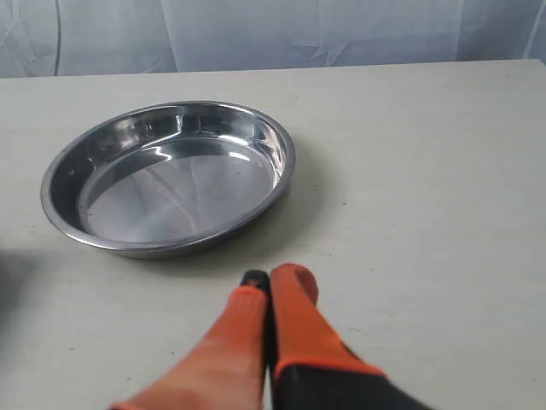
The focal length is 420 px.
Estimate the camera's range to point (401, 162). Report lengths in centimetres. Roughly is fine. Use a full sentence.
Point (401, 162) is at a depth of 44 centimetres.
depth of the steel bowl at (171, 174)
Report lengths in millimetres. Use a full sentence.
From where the picture was taken, the steel bowl at (171, 174) is about 445 millimetres away.
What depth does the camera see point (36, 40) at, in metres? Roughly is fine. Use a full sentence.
In camera coordinates, point (36, 40) has a depth of 0.72 metres.
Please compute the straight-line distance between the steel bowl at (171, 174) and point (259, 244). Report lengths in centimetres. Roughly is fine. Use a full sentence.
A straight line from the steel bowl at (171, 174) to point (259, 244) would be 14 centimetres long.
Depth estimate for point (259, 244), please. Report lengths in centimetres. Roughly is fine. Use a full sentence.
Relative to the camera, point (259, 244) sits at a depth of 36 centimetres.
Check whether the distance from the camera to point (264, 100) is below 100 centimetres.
yep
